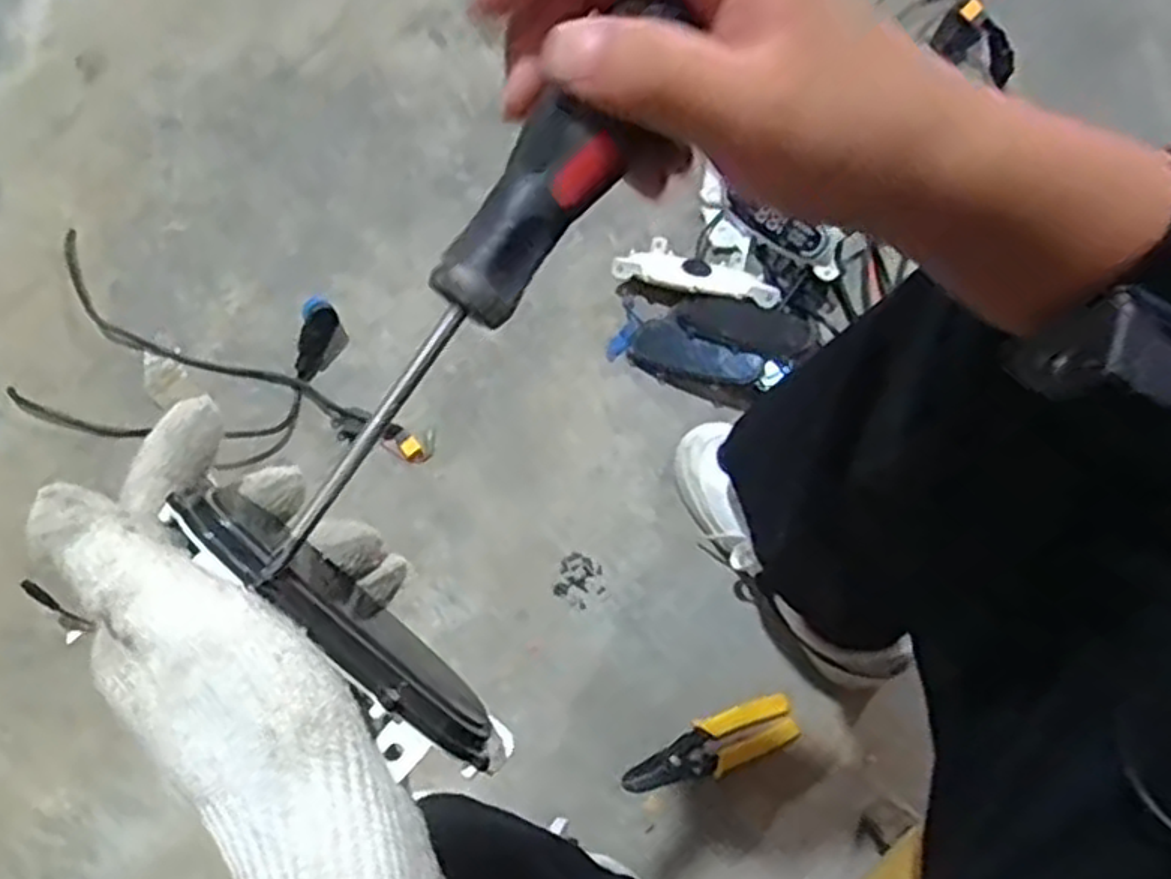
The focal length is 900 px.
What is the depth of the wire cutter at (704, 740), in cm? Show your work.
Opposite edges: (621, 785), (793, 714)
Physical size across the line of sight ~ 16.9 cm
Size in pixels = sqrt((793 - 621)**2 + (785 - 714)**2) = 186 px
Distance = focal length * physical size / size in pixels = 900 * 16.9 / 186 = 81.8 cm
